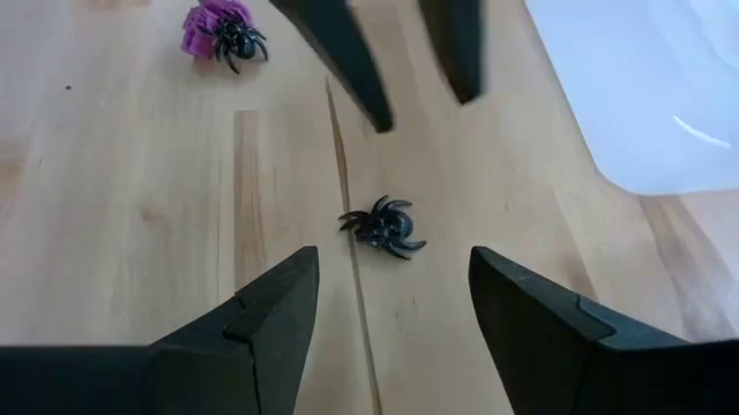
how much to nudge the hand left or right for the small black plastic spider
0.003 meters to the left
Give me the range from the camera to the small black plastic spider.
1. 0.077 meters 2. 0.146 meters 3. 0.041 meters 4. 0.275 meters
2
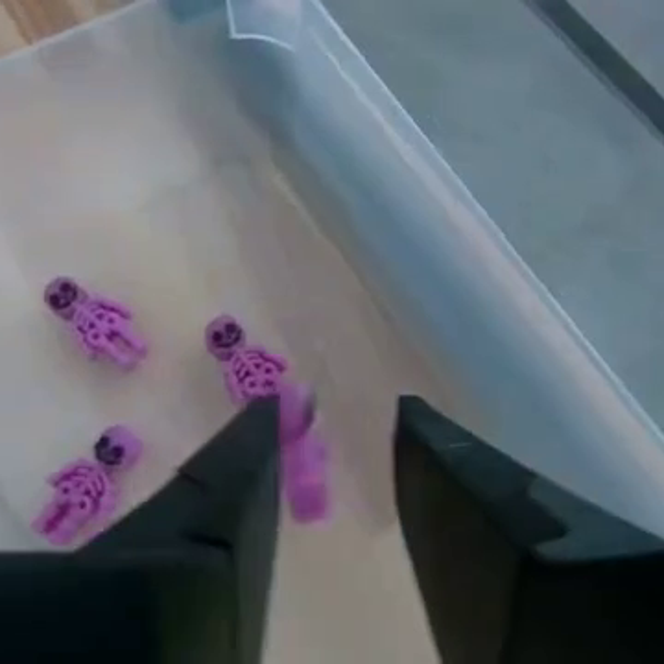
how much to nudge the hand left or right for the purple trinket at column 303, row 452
0.006 meters to the left
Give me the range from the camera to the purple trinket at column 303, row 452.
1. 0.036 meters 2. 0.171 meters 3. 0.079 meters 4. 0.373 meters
2
